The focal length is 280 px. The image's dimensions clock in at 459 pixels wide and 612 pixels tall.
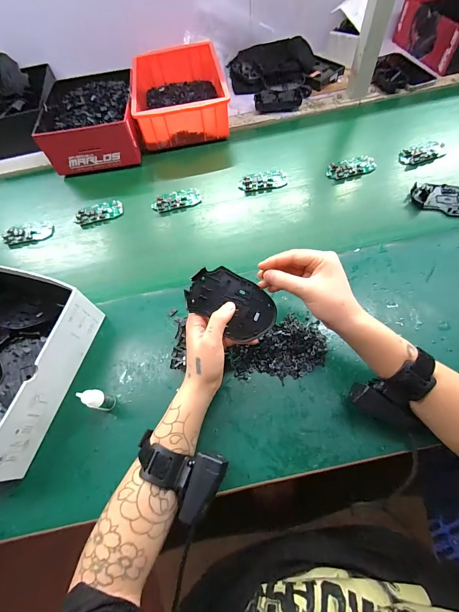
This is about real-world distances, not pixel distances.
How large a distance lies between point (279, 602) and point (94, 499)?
234 millimetres

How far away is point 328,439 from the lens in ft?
1.171

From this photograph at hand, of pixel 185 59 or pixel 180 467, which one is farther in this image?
pixel 185 59

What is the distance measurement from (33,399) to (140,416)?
0.429ft

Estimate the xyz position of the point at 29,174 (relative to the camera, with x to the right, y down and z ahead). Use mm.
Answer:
(-488, -321, 689)

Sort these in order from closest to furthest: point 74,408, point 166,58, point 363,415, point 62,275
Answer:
point 363,415, point 74,408, point 62,275, point 166,58

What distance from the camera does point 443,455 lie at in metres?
0.337

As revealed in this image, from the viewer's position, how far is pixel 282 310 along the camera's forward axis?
0.442 m

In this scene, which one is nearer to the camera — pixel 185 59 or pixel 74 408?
pixel 74 408

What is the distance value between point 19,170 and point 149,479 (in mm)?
769

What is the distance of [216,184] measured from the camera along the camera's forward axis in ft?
1.925

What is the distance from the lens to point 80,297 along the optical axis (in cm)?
38.8

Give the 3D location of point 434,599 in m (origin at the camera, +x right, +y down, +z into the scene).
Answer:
(0.229, 0.329, 0.315)

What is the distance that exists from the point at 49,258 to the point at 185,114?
400 millimetres

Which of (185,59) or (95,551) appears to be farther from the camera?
(185,59)

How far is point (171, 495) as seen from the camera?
12.17 inches

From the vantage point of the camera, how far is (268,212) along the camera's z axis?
54.2 cm

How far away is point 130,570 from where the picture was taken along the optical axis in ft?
0.898

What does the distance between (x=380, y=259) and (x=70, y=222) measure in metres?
0.591

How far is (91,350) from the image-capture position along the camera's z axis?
0.432m

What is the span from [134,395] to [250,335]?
7.44 inches

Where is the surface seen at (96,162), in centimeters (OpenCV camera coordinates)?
(-28.7, -30.9, 60.9)

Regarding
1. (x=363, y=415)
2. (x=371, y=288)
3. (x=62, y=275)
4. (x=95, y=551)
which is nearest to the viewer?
(x=95, y=551)
